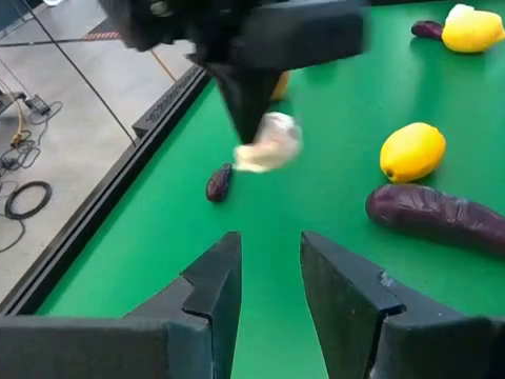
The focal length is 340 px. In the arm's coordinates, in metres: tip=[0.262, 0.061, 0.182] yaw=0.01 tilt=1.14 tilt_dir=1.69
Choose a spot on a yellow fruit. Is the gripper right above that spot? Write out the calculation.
Yellow fruit: pixel (412, 147)
Spot straight below the gripper: below the picture
Error right in the picture ~ 0.122 m
Error up in the picture ~ 0.189 m
Picture right, in the arm's axes = (cos(yaw), sin(yaw)) = (cos(0.01), sin(0.01)) = (1.000, 0.010)
Picture up, in the arm's axes = (-sin(yaw), cos(yaw)) = (-0.010, 1.000)
Move = error right * picture right + error up * picture up = 0.122 * (1.000, 0.010) + 0.189 * (-0.010, 1.000) = (0.120, 0.190) m
Goal = tip + move = (0.262, 0.061) + (0.120, 0.190) = (0.382, 0.251) m
Distance to move = sqrt(0.120**2 + 0.190**2) = 0.225 m
Lined up (within 0.02 m)? 0.225 >= 0.02, so no
